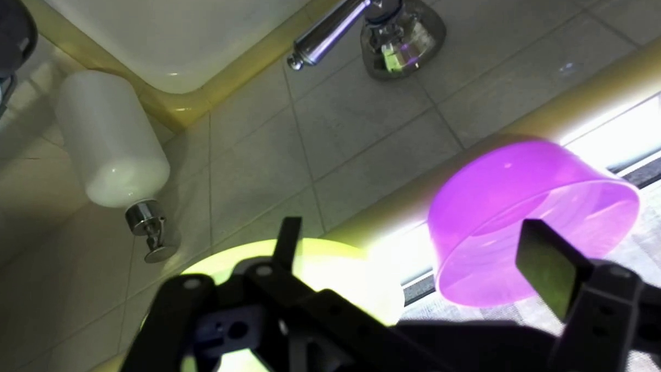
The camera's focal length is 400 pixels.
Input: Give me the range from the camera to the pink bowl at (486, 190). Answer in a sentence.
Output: I'd say 21.0 cm.
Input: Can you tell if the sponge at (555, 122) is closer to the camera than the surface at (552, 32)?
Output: The camera can't see the sponge from here.
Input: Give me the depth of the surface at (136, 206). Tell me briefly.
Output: Roughly 36.4 cm.
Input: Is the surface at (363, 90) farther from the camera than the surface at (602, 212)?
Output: yes
